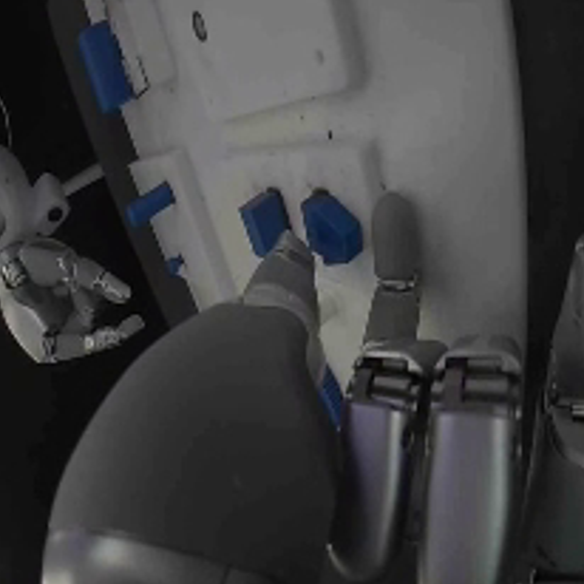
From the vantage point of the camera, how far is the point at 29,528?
1.207 meters

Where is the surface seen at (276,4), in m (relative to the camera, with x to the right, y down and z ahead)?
(-0.006, -0.082, 0.123)

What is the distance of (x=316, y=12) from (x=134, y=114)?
0.285 metres

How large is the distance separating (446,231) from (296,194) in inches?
2.76

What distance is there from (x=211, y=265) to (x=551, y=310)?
0.244 m

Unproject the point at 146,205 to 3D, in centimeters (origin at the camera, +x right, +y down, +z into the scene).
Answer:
(-11.4, -5.4, 28.7)

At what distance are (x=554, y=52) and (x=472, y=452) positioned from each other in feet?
0.259

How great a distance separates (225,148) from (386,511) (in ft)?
0.620

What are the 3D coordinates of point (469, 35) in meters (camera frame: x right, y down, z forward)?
(0.045, -0.054, 0.086)

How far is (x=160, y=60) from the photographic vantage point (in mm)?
222

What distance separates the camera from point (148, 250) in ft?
1.908

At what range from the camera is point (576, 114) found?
0.077 m

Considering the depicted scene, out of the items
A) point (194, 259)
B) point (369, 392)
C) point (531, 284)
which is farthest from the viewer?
point (194, 259)

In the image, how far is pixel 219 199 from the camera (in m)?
0.263

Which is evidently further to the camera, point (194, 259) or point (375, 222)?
point (194, 259)

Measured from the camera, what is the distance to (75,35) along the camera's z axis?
0.442m

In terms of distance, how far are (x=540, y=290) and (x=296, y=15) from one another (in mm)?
108

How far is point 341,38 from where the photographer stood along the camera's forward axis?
111 mm

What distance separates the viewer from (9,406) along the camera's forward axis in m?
1.184

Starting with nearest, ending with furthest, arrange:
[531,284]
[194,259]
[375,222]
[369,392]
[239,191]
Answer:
[369,392]
[531,284]
[375,222]
[239,191]
[194,259]

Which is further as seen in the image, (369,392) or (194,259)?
(194,259)

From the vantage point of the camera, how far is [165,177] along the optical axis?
11.66 inches

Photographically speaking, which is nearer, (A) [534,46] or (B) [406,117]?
(A) [534,46]
